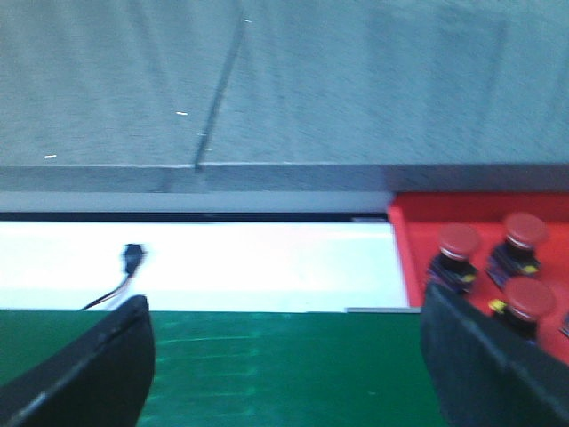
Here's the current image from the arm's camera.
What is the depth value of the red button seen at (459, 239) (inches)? 15.7 in.
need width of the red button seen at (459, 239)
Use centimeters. 3.4 cm.
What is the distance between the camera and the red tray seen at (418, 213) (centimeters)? 51.2 cm.
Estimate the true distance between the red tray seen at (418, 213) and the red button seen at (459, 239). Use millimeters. 116 mm.
